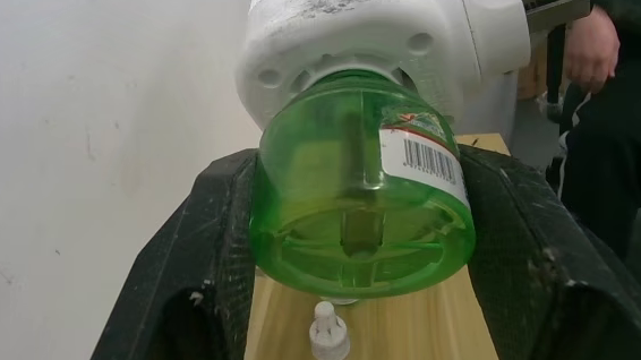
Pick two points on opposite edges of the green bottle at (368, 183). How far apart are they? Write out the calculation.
Real size ≈ 3.8 cm
Endpoints: (255, 183), (463, 183)
Size in the image = 463 - 255 = 208 px
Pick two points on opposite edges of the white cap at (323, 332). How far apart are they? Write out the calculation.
Real size ≈ 2.8 cm
Endpoints: (309, 335), (347, 329)
Size in the image = √((347 - 309)² + (335 - 329)²) = 38 px
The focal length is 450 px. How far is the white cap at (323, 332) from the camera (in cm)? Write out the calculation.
Distance from the camera = focal length × real size / size in the image = 450 × 2.8 / 38 = 33.2 cm
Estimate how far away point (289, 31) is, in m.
0.10
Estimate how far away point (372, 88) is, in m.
0.09
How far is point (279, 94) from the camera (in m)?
0.11
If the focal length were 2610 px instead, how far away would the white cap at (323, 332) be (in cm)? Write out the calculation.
Distance from the camera = focal length × real size / size in the image = 2610 × 2.8 / 38 = 192.3 cm
